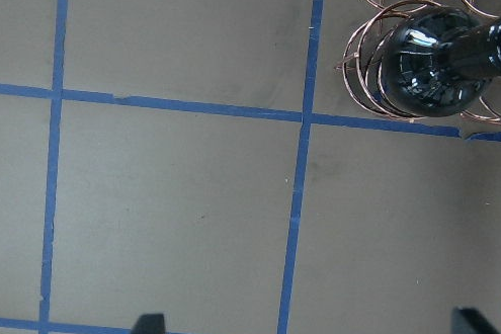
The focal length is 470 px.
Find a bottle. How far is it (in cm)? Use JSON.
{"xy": [442, 59], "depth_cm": 26.9}
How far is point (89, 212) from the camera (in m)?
0.468
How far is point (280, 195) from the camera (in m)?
0.470
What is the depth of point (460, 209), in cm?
47.5
